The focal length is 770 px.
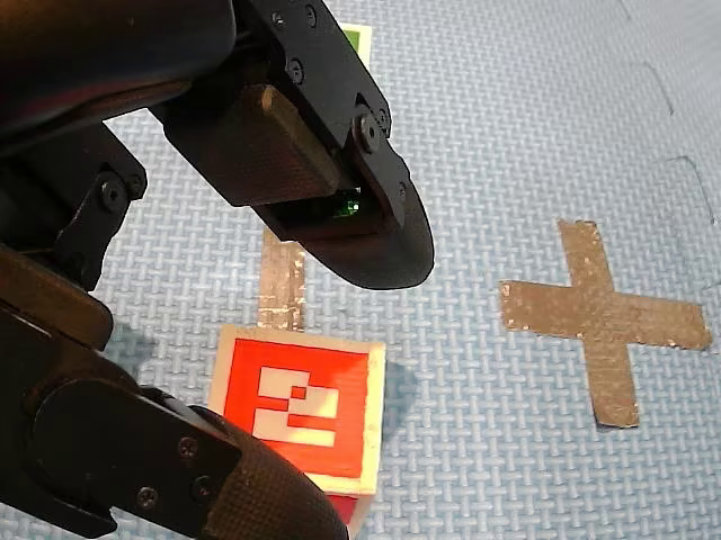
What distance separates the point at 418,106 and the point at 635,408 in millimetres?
124

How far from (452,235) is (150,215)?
89mm

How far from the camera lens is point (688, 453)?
18.8cm

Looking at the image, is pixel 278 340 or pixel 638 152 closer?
pixel 278 340

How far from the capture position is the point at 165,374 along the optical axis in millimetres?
193

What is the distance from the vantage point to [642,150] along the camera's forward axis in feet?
0.819

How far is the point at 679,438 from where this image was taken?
19.0cm

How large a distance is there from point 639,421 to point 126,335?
0.471 feet

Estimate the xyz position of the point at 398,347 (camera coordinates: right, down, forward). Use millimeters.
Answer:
(24, 10, 202)

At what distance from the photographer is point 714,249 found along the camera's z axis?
0.745ft

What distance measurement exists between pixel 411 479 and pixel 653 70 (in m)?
0.218

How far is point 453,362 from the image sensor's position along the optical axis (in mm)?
200

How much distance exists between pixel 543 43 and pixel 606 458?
0.582 feet

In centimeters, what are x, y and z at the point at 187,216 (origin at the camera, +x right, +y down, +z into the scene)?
(-3.5, -2.7, 22.1)

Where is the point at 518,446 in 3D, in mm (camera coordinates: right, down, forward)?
(55, 36, 188)

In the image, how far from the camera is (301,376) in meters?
0.161

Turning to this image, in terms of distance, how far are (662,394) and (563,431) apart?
0.122 feet

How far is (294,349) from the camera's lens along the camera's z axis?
16.4 centimetres

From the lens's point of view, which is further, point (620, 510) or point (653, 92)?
point (653, 92)

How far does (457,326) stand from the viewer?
0.206 metres
